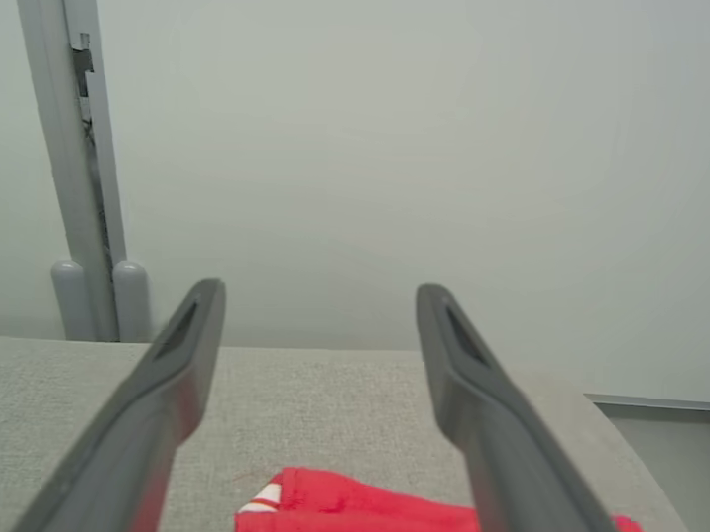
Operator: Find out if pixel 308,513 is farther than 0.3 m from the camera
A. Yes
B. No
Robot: B. No
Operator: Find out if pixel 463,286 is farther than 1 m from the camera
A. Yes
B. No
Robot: B. No
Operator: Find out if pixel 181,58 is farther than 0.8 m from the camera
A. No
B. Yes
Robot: A. No
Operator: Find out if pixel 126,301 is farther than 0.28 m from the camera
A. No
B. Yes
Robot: B. Yes
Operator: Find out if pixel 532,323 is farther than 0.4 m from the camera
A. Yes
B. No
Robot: A. Yes
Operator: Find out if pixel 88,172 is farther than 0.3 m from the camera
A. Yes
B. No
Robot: A. Yes
